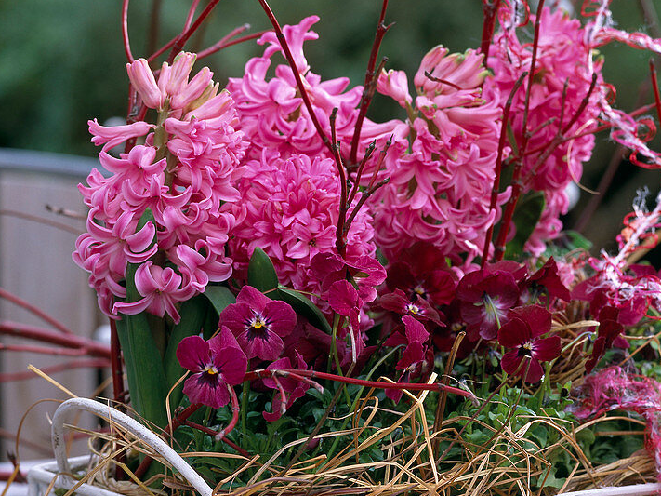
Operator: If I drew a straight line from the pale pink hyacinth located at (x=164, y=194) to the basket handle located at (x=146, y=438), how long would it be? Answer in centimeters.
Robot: approx 12.8 cm
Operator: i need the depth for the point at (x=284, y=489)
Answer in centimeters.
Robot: Maybe 80.6 cm.
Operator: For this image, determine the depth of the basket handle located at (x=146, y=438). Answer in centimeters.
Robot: Depth: 79.3 cm.
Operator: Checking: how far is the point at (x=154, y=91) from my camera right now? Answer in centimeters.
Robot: Around 81.5 cm.
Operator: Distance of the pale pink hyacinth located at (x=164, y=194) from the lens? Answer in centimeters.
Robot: I'd estimate 81.2 cm.
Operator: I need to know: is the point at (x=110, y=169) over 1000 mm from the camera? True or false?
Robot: False.
